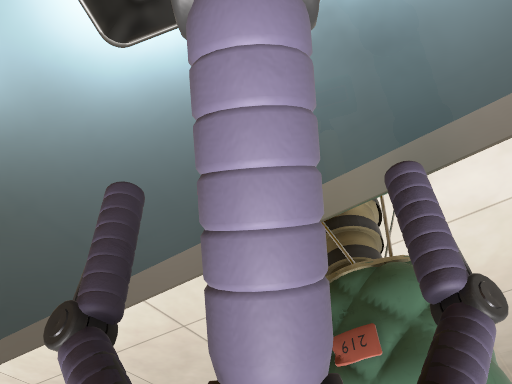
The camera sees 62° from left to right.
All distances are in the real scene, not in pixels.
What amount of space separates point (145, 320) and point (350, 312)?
5.540 ft

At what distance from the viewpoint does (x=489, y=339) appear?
10.7 cm

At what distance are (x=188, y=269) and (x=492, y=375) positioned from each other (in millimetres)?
387

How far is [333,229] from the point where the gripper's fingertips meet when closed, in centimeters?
73.6

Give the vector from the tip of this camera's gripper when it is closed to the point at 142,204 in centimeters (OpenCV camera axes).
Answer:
(-4.1, 2.6, 2.0)

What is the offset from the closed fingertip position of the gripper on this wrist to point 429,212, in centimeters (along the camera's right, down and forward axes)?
(5.3, 2.8, 0.1)

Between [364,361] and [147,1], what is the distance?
47.9 centimetres

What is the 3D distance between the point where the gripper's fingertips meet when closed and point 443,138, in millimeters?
249

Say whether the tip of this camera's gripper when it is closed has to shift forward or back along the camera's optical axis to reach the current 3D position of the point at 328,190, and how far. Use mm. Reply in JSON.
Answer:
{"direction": "forward", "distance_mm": 239}

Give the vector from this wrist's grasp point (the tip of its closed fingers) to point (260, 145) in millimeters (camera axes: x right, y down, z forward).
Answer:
(0, 18, -90)

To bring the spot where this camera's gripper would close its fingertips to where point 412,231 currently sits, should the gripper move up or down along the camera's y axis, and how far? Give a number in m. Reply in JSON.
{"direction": "down", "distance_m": 0.034}

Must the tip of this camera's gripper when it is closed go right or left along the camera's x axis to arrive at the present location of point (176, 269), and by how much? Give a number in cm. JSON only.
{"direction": "left", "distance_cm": 8.4}

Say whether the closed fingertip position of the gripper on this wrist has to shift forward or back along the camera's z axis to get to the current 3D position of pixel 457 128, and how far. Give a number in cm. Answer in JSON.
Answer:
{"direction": "forward", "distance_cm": 19.6}

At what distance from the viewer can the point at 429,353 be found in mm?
106

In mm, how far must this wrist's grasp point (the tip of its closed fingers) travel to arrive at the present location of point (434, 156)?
258

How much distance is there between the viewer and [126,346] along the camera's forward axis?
7.386ft

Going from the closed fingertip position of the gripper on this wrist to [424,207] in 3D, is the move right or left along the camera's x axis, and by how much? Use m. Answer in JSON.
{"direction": "right", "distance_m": 0.051}

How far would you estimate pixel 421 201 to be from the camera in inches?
5.29

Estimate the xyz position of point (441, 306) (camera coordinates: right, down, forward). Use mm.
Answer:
(53, 33, 123)

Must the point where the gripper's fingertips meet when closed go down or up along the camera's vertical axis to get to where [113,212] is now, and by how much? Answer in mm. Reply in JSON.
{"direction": "down", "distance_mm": 29}
